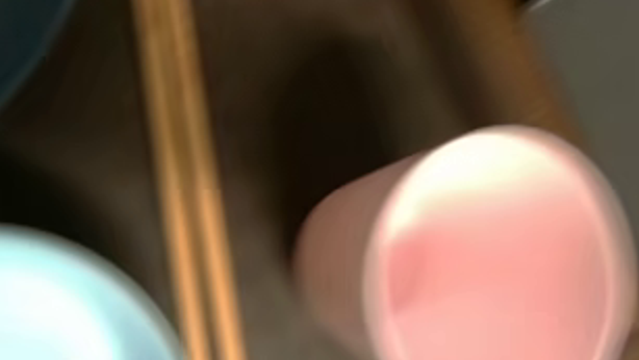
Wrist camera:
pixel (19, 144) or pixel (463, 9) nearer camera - Pixel (19, 144).
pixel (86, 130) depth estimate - 221 millimetres.
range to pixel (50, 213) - 215 millimetres.
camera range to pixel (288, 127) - 248 millimetres.
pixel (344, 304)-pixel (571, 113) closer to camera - Pixel (344, 304).
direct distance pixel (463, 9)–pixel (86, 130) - 154 millimetres.
